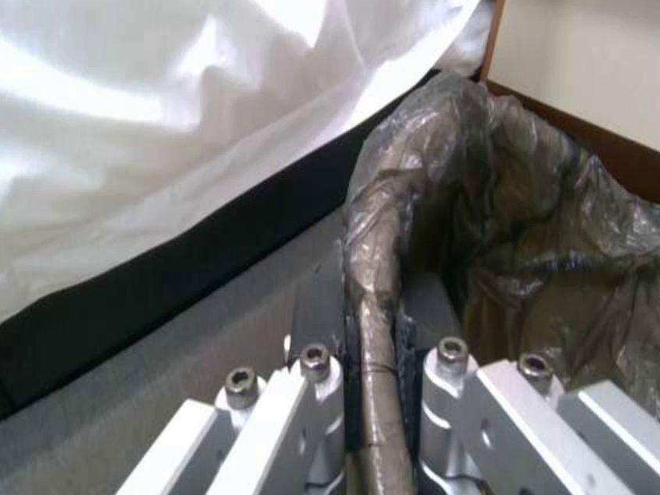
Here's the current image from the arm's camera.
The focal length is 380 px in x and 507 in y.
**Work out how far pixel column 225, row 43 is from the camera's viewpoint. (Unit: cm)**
About 22.8 centimetres.

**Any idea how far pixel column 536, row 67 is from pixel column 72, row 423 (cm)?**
About 64.3 centimetres.

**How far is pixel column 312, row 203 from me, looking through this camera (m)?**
About 0.401 metres.

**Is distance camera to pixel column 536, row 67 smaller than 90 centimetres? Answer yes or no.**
Yes.

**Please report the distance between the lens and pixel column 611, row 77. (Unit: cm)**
About 48.8 centimetres.

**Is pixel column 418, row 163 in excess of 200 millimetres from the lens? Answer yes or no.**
No.

